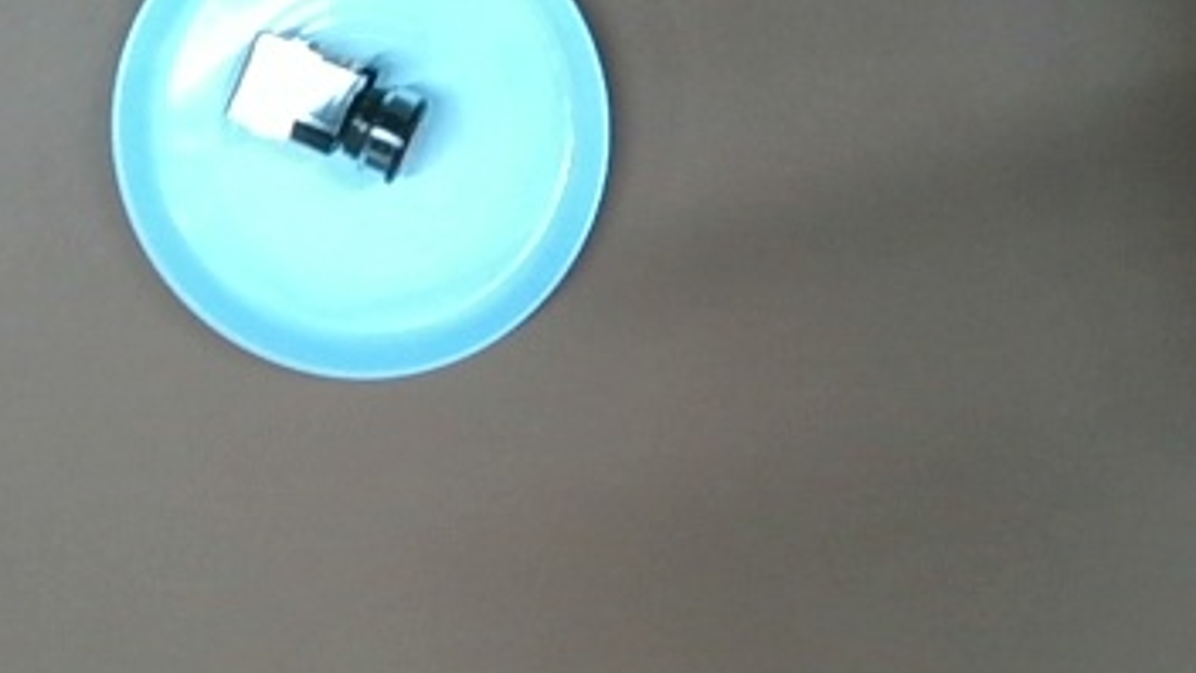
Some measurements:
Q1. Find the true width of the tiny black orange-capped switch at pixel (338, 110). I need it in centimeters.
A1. Around 3.3 centimeters.

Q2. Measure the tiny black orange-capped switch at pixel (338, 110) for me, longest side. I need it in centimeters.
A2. Around 7.2 centimeters.

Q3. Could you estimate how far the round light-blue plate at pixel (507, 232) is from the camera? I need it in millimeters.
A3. Around 509 millimeters.

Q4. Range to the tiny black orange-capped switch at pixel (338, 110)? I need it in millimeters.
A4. Around 490 millimeters.

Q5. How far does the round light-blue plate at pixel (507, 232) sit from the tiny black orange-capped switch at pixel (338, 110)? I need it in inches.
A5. Around 3.2 inches.

